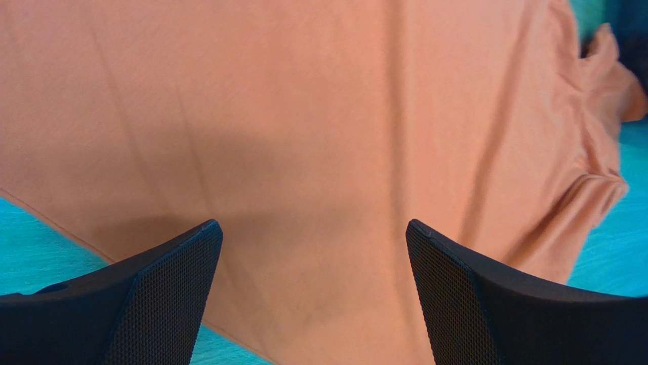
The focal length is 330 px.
Where along the depth axis is the orange cloth seen at <319, 122>, counting from the camera?
1) 33.1 cm
2) 20.6 cm
2)
what's the real distance the orange cloth seen at <319, 122> to the point at <214, 159>
1) 6.9 cm
2) 3.9 cm
1)
The point at <533, 293> or the point at <214, 159>: which one is nearer the camera?
1) the point at <533, 293>
2) the point at <214, 159>
1)
